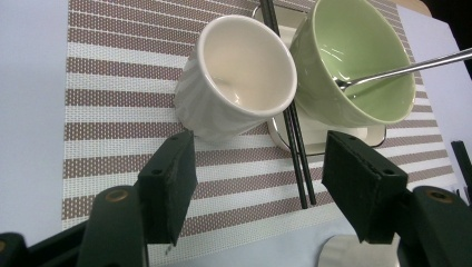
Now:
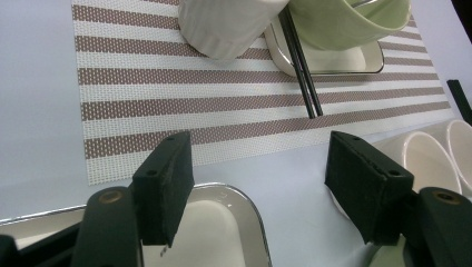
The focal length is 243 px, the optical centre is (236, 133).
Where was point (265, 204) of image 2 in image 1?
out of view
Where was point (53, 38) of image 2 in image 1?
[42, 127]
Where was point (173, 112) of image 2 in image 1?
hidden
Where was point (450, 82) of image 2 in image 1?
[454, 144]
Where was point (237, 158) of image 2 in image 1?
[223, 249]
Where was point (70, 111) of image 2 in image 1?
[50, 209]
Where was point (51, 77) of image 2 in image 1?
[35, 171]
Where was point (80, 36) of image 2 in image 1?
[71, 122]
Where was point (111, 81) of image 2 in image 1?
[98, 171]
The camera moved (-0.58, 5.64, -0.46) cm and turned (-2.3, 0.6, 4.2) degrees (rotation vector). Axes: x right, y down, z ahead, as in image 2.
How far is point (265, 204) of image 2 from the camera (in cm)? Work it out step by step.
Match in image 1: out of view, so can't triangulate
Depth by eye: about 17.4 cm
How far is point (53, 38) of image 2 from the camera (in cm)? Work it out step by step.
Match in image 1: (42, 127)
Lens distortion: small
With the camera's turn undone = (42, 127) rotated by (2.3, -0.6, -4.2) degrees = (37, 132)
Shift in y = 132 - 38 = 94 px
Pixels from centre = 132 - 133 = -1 px
Depth = (focal length * move down - pixels from centre * move ahead) / shift = (243 * 5.64 - (-1) * (-0.46)) / 94 = (1370.52 - 0.46) / 94 = 1370.06 / 94 = 14.6 cm
